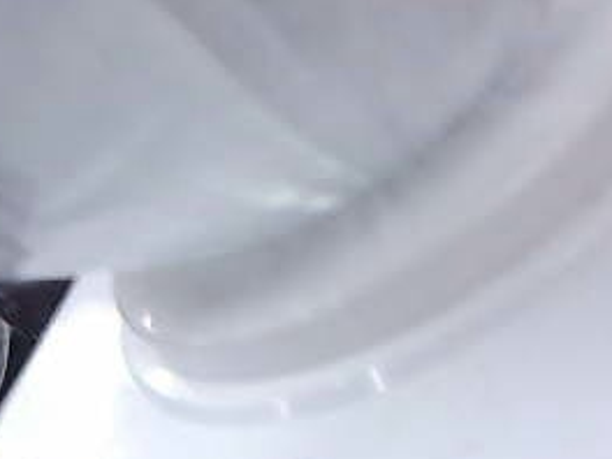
the spot at (x=219, y=212)/the spot at (x=47, y=121) farther from lens - the spot at (x=219, y=212)
spatial distance the spot at (x=587, y=237) to the spot at (x=481, y=432) - 52 millimeters
the spot at (x=416, y=344) observed depth - 251 millimeters
depth at the spot at (x=587, y=237) - 244 millimeters
the spot at (x=47, y=121) / the spot at (x=219, y=212) distance - 51 millimeters
